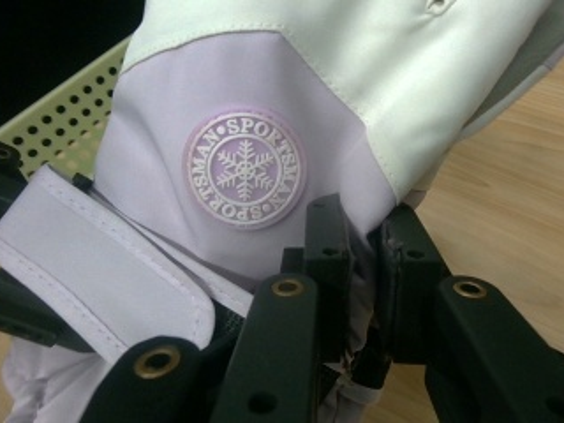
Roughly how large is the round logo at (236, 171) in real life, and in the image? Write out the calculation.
Real span ≈ 2.9 cm
Edges: (189, 184), (302, 155)
Apparent span = √((302 - 189)² + (184 - 155)²) = 117 px
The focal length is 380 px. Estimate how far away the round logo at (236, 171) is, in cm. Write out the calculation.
Depth = focal length · real span / apparent span = 380 · 2.9 / 117 = 9.4 cm
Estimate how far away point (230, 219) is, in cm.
9.7
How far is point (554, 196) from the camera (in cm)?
26.7
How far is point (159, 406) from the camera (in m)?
0.049
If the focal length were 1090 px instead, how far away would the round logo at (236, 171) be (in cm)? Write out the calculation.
Depth = focal length · real span / apparent span = 1090 · 2.9 / 117 = 27.0 cm
